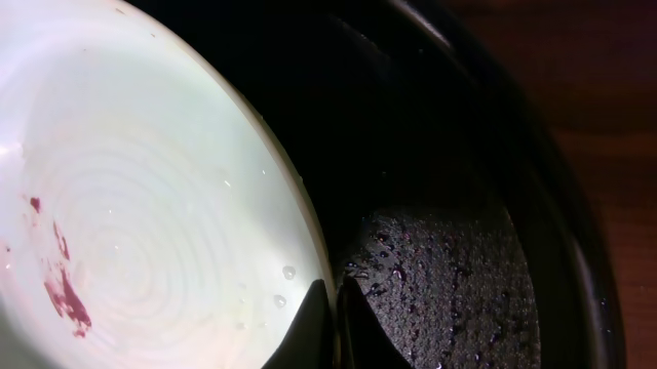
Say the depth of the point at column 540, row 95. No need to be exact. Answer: 10 cm.
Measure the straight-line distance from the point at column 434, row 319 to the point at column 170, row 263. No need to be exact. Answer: 11 cm.
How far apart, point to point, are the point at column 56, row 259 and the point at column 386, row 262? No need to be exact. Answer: 14 cm.
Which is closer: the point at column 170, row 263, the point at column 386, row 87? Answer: The point at column 386, row 87.
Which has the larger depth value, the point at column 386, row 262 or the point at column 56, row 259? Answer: The point at column 56, row 259.
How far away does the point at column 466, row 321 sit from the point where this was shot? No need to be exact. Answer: 12 cm.
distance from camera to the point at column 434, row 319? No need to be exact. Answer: 12 cm.
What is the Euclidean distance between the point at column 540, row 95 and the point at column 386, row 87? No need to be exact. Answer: 5 cm.
